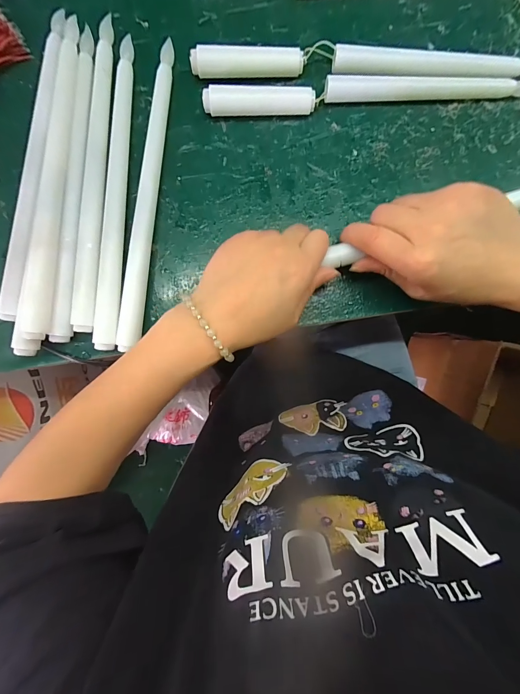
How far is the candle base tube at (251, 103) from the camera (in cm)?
24.7
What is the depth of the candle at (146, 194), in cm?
25.5
